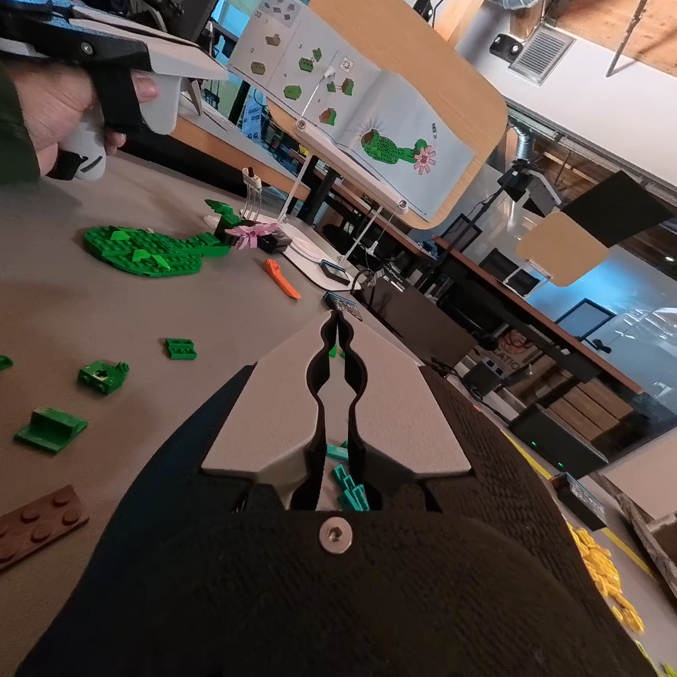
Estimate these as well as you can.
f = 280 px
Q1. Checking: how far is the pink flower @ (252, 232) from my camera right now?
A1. 0.317 metres

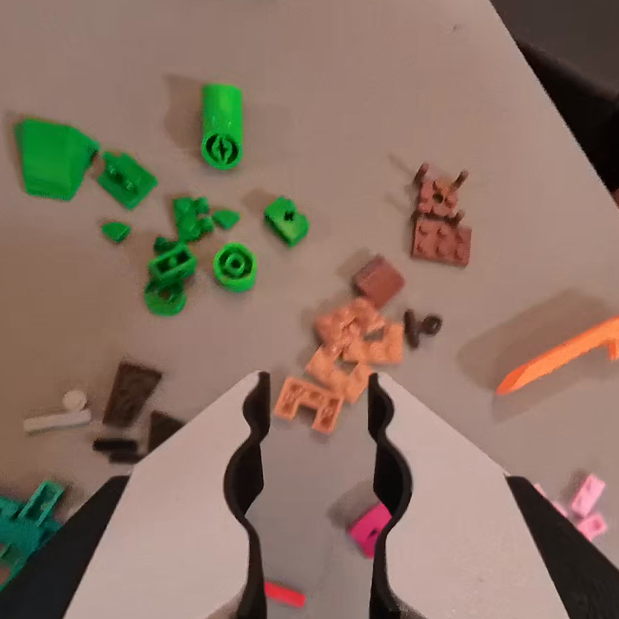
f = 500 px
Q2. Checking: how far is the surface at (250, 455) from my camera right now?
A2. 0.099 metres

